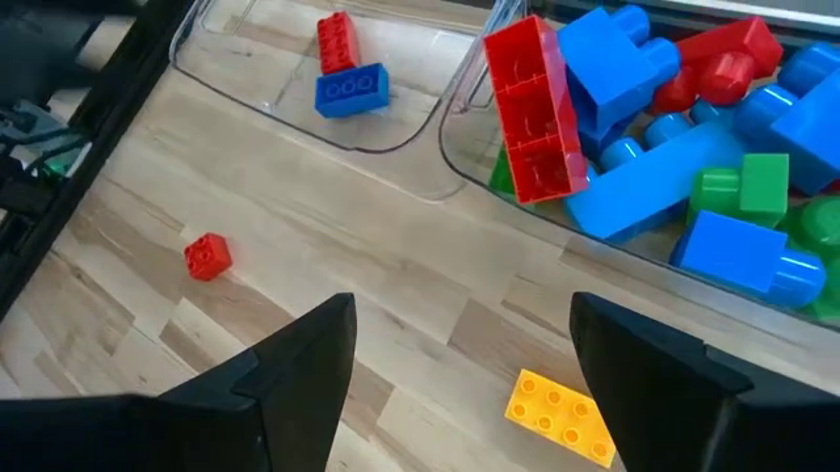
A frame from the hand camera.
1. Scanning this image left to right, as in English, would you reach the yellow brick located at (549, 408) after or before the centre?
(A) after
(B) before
(A)
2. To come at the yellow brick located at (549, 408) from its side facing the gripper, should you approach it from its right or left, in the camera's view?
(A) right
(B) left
(B)
